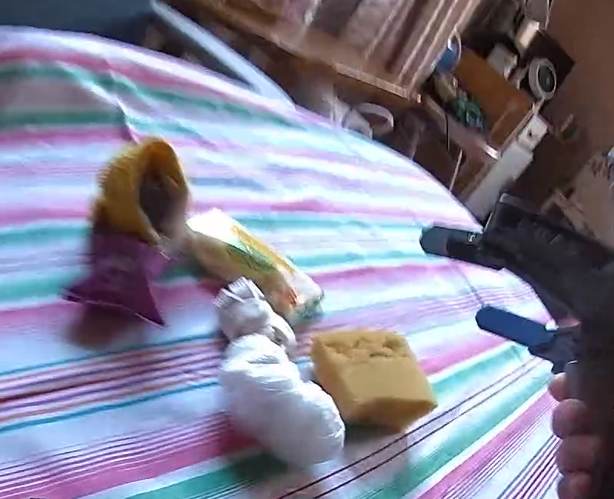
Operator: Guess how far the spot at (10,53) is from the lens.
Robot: around 32.3 cm
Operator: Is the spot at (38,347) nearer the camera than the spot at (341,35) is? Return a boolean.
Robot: true
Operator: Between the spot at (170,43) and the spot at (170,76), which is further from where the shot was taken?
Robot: the spot at (170,43)
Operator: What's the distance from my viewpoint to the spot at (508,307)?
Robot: around 56.4 cm
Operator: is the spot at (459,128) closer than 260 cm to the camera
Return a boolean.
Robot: true
